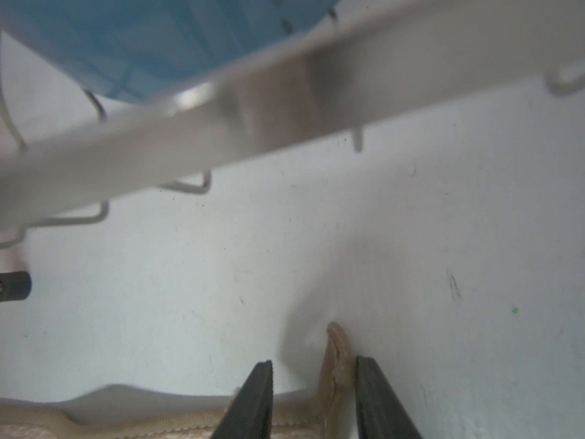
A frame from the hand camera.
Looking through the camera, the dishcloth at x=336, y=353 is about 3.8 in away.
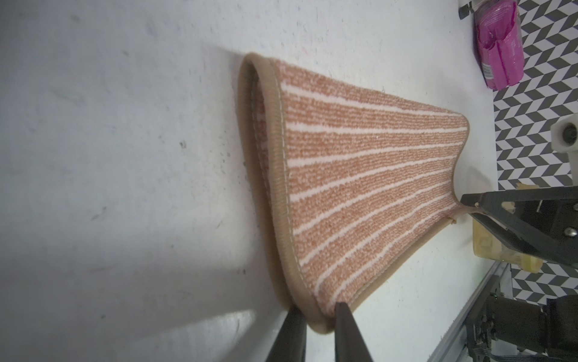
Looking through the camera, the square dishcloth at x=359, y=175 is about 4.9 in away.
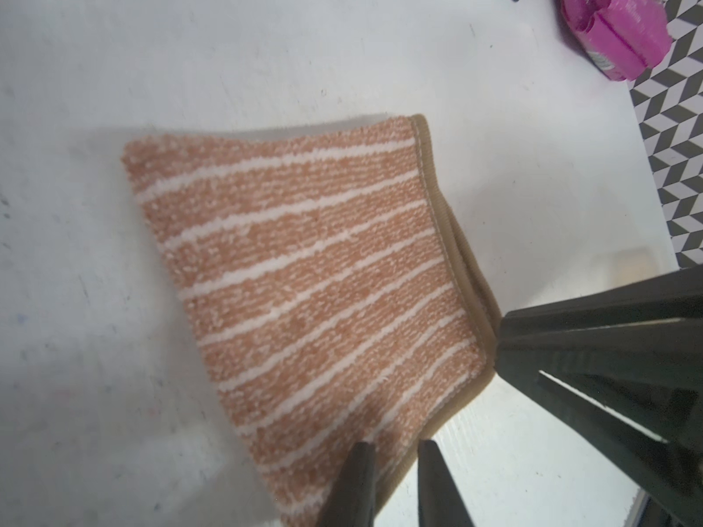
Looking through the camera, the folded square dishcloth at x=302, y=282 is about 4.3 in away.
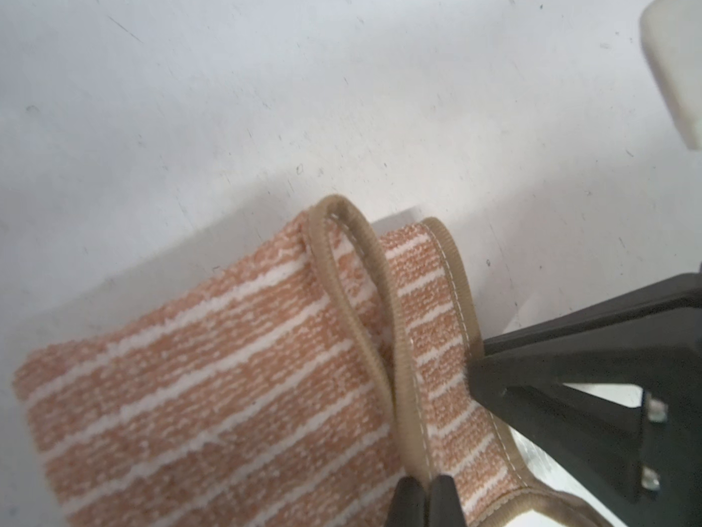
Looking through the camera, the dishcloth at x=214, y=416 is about 3.6 in away.
